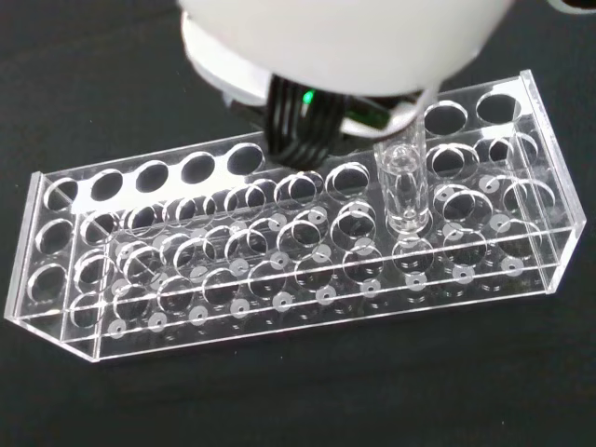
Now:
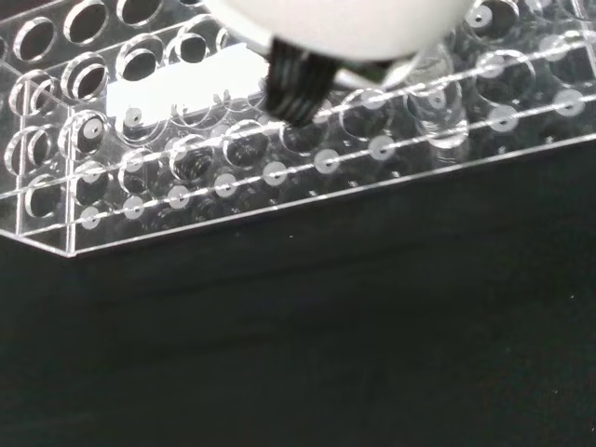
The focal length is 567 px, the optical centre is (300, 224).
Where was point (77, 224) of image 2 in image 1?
[104, 337]
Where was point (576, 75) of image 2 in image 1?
[516, 246]
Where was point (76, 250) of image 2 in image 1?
[100, 356]
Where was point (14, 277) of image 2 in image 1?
[40, 378]
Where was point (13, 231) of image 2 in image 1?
[58, 338]
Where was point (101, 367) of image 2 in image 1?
out of view
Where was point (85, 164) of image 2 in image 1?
[119, 283]
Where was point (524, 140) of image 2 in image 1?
[478, 291]
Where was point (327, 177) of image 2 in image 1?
[323, 306]
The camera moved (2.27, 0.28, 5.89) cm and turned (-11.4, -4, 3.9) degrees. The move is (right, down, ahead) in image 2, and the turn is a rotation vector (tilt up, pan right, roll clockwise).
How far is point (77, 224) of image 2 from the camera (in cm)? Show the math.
In image 1: (104, 337)
Lens distortion: small
Without the rotation = (104, 337) rotated by (11.4, 4, -3.9) degrees = (155, 233)
Parallax in x = 155 - 77 = 78 px
Pixels from centre = 155 - 300 = -145 px
Depth = (focal length · move right - pixels from centre · move ahead) / parallax = (567 · 2.27 - (-145) · 5.89) / 78 = (1287.09 - (-854.05)) / 78 = 2141.14 / 78 = 27.5 cm
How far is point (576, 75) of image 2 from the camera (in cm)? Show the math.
In image 1: (516, 246)
Lens distortion: small
Without the rotation = (516, 246) rotated by (11.4, 4, -3.9) degrees = (564, 114)
Parallax in y = 114 - 75 = 39 px
Pixels from centre = 114 - 224 = -110 px
Depth = (focal length · move down - pixels from centre · move ahead) / parallax = (567 · 0.28 - (-110) · 5.89) / 39 = (158.76 - (-647.9)) / 39 = 806.66 / 39 = 20.7 cm
